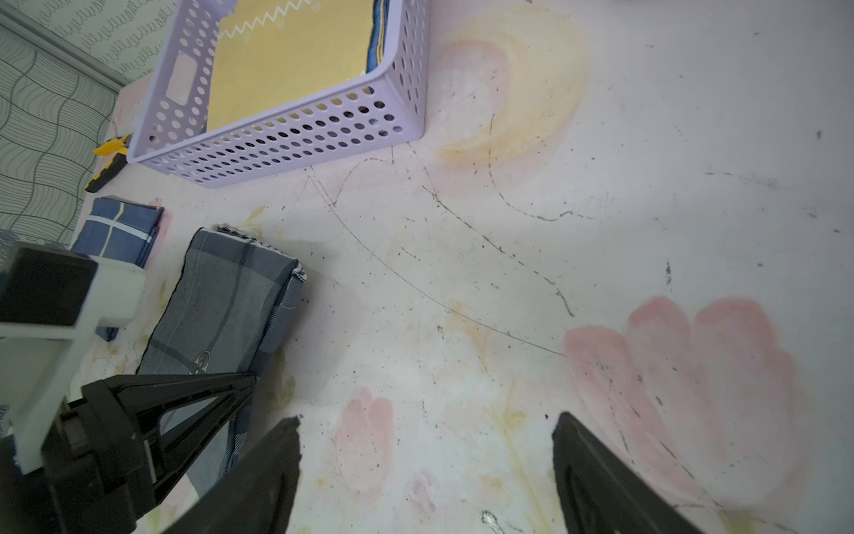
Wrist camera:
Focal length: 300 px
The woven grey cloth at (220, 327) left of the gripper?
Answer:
Yes.
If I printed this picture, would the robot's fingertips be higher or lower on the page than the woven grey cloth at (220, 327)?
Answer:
Lower.
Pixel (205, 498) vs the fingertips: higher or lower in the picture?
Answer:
Lower.
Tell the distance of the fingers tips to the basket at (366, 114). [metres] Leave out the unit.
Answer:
0.224
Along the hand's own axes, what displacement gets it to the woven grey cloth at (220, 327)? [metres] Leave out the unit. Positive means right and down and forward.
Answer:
(-0.183, 0.081, 0.152)
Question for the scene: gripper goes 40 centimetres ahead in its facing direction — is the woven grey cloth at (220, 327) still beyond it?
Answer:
No.
